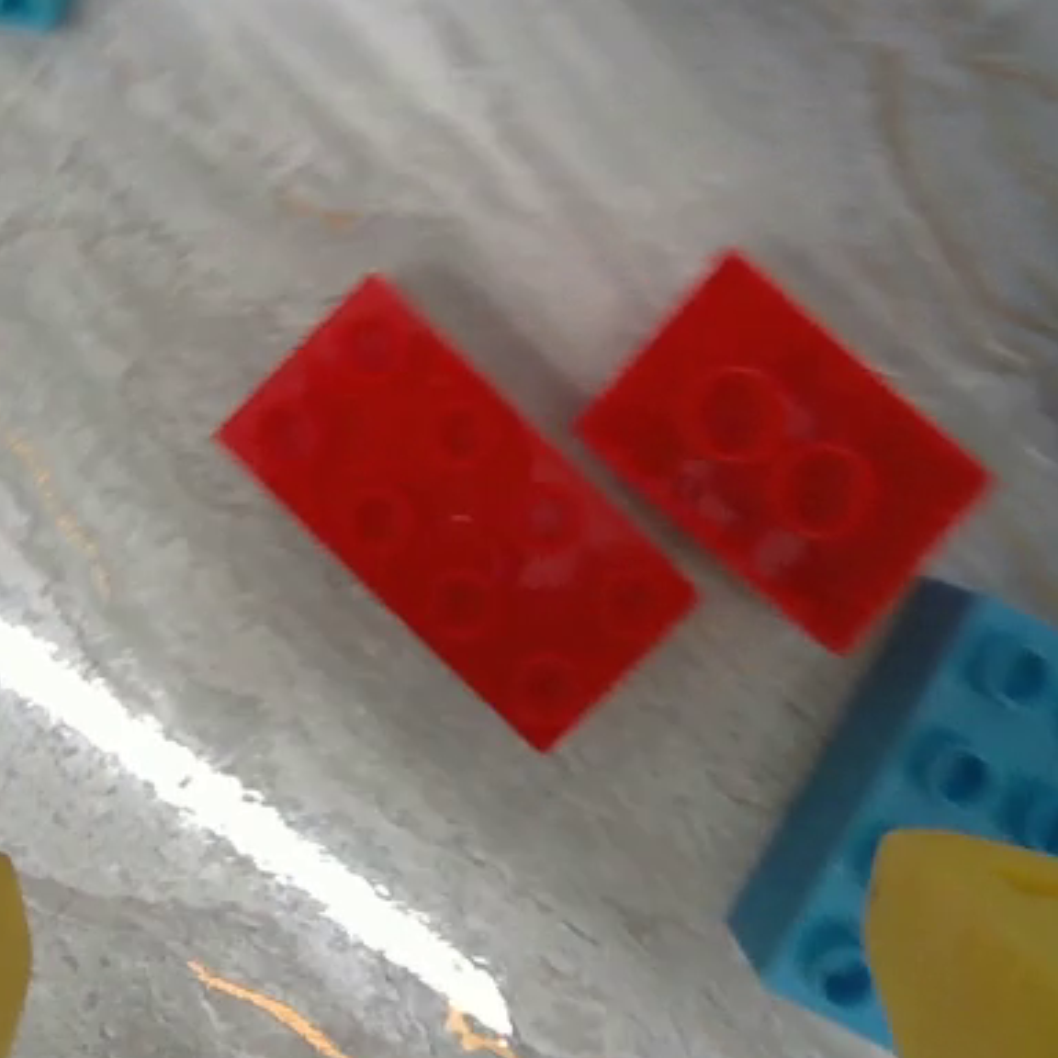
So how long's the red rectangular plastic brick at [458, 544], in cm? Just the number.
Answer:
6.3
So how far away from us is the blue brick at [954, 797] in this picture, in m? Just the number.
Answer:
0.148
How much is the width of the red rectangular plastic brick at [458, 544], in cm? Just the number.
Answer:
3.1
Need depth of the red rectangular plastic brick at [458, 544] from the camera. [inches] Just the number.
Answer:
5.7
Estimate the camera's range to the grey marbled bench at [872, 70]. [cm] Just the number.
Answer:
16.1
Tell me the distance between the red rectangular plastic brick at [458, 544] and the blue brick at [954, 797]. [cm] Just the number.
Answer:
7.7
